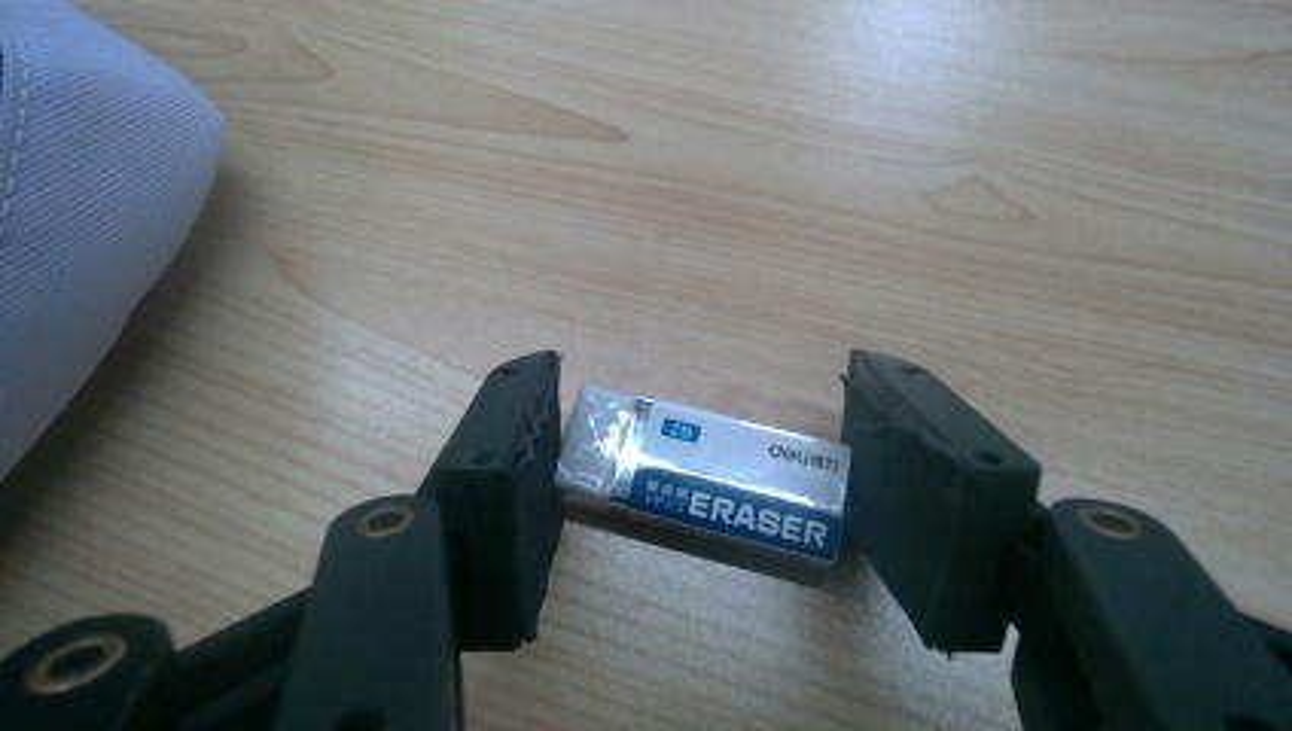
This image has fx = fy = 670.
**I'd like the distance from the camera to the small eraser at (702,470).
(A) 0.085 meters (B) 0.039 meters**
A

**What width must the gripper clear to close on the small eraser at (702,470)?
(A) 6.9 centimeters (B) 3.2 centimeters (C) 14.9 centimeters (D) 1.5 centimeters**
D

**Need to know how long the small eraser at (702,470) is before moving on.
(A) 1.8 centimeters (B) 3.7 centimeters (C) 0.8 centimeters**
B

